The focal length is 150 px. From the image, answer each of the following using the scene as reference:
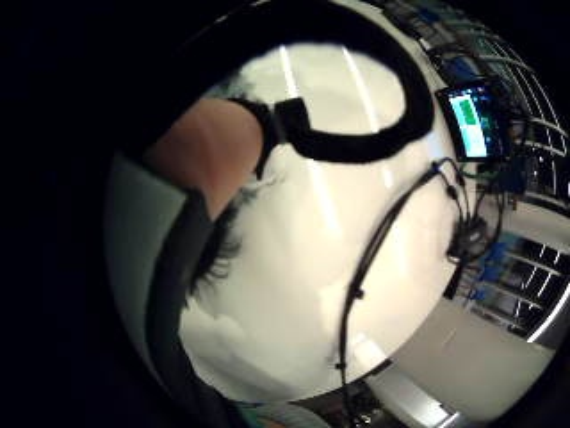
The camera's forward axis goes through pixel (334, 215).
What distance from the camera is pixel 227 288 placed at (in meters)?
0.071

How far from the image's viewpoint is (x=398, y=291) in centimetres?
14.5

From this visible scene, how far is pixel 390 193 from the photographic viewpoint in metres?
0.116

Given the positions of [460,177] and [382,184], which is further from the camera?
[460,177]

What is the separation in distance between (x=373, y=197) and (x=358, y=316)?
0.119 meters

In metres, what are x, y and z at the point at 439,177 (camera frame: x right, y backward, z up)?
(0.133, -0.150, 0.049)

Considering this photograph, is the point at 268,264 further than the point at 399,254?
No

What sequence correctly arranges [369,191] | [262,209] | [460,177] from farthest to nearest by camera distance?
[460,177], [369,191], [262,209]

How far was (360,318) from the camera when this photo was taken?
0.417 ft

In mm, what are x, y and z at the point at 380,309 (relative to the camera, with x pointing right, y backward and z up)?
(52, -138, -106)

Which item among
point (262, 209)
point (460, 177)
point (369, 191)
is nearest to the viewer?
point (262, 209)

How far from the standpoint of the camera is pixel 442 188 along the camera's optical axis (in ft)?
0.515

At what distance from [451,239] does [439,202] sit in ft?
0.328

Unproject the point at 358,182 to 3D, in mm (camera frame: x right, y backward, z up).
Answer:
(17, -101, 23)

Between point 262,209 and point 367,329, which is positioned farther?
point 367,329

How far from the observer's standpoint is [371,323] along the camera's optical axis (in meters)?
0.137

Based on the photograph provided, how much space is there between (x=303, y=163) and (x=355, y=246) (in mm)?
69

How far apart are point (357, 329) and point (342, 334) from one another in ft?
0.076

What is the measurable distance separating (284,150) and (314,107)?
39mm

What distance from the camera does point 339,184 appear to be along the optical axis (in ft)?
0.312

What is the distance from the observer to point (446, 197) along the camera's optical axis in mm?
164

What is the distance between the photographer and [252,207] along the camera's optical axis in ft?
0.244

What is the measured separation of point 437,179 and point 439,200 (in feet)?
0.091
